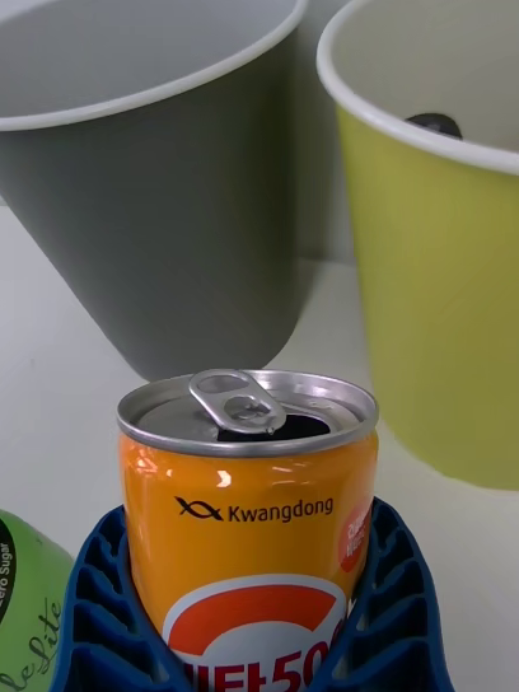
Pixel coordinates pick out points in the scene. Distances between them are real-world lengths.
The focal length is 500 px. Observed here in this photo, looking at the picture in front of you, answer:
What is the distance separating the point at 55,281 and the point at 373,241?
369 millimetres

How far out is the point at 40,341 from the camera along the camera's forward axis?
0.439 meters

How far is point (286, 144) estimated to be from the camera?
275 millimetres

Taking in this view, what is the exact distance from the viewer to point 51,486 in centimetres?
34.6

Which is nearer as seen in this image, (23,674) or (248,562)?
(248,562)

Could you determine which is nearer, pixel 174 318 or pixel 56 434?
pixel 174 318

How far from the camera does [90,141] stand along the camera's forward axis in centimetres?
20.7

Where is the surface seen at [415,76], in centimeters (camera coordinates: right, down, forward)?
(8.1, -14.0, 25.7)

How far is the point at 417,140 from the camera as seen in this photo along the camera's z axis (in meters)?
0.147

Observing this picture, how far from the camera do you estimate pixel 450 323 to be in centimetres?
20.7

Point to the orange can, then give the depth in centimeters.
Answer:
(247,529), 7.6 centimeters

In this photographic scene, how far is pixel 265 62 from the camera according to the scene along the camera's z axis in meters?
0.221

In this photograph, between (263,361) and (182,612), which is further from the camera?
(263,361)

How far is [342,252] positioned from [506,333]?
0.258 m

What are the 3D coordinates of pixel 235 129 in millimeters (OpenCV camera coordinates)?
(-11, -102, 232)

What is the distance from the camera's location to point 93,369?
1.340ft

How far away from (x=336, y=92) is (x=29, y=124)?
0.124 m

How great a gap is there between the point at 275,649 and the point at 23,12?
393 mm
